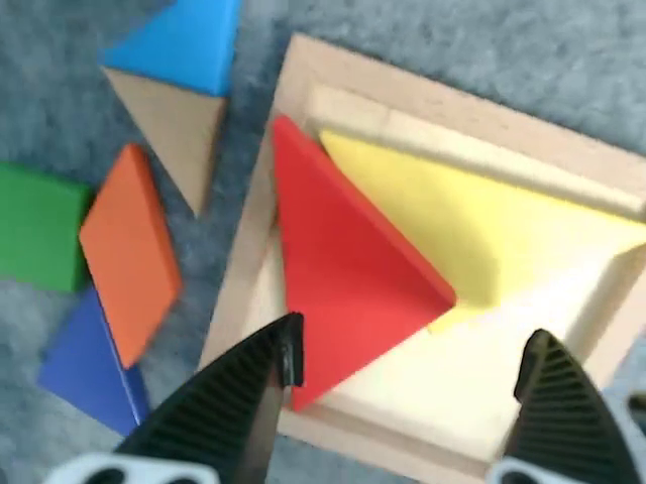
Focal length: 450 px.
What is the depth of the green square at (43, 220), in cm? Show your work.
Actual size ≈ 3.7 cm
Opposite edges: (39, 289), (46, 174)
Size in pixels = √((46 - 39)² + (289 - 174)²) = 115 px
Distance = focal length × actual size / size in pixels = 450 × 3.7 / 115 = 14.5 cm
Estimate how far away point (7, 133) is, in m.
0.142
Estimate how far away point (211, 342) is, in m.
0.147
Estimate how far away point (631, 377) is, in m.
0.148
